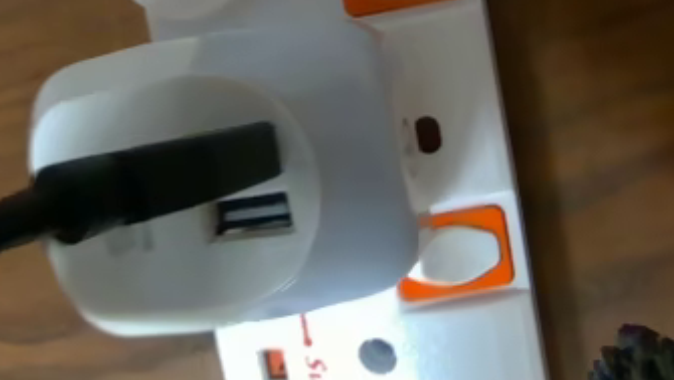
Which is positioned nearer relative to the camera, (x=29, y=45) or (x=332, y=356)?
(x=332, y=356)

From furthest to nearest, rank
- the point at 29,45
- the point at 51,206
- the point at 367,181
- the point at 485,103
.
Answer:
1. the point at 29,45
2. the point at 485,103
3. the point at 367,181
4. the point at 51,206

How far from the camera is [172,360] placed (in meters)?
0.175

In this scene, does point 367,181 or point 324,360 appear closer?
point 367,181

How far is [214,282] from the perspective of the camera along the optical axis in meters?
0.100

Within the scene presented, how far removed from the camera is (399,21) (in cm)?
11.9

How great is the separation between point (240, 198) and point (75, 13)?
99 mm

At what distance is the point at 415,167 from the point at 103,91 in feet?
0.185

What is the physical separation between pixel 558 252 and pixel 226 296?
3.00 inches

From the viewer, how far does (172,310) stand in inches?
4.06

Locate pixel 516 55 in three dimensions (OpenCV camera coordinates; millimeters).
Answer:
(36, -28, 137)

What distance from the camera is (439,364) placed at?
128 millimetres

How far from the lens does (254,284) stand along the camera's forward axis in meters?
0.098

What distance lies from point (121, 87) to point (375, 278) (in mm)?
49

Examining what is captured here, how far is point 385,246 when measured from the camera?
3.84 inches

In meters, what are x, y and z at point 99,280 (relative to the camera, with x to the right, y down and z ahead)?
(-0.040, 0.015, 0.107)

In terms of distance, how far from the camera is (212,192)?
0.074 meters

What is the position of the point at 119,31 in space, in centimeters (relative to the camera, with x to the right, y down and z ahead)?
(-5.6, -4.1, 16.1)

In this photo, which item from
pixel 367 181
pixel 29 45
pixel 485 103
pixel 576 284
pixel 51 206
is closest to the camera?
pixel 51 206

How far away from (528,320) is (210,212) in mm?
66

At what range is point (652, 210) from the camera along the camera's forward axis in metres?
0.137

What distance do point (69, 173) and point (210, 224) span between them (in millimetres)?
39

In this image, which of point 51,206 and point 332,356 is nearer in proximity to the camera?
point 51,206
